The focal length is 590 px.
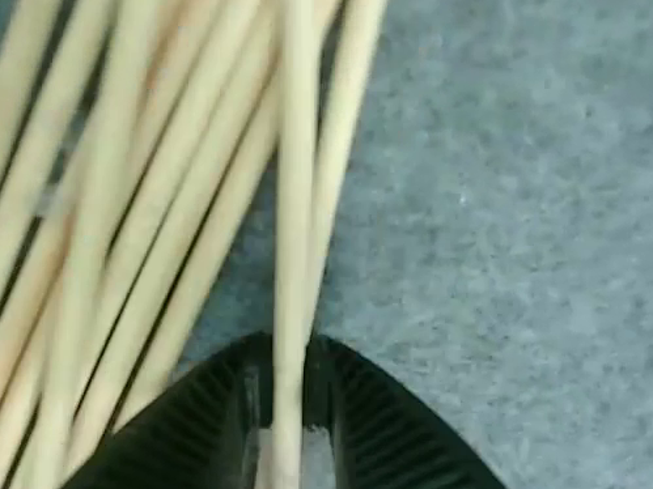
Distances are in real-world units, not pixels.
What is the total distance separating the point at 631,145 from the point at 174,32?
9.1cm

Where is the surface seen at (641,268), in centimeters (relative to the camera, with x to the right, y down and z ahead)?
(6.7, 0.5, 12.5)

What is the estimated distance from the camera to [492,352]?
0.13 meters

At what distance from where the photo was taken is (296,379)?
0.395 ft

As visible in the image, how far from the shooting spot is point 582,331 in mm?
130

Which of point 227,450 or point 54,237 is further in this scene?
point 54,237

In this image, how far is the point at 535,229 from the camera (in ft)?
0.40

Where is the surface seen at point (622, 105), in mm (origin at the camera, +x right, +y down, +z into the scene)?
(57, -27, 113)

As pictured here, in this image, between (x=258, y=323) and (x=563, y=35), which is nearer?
(x=563, y=35)

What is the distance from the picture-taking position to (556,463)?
142 mm

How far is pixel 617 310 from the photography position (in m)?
0.13

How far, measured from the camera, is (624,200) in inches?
4.72

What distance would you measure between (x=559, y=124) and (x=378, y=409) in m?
0.06

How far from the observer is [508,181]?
0.386ft

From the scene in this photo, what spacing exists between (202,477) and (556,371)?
0.274 ft

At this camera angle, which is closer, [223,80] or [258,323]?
[223,80]

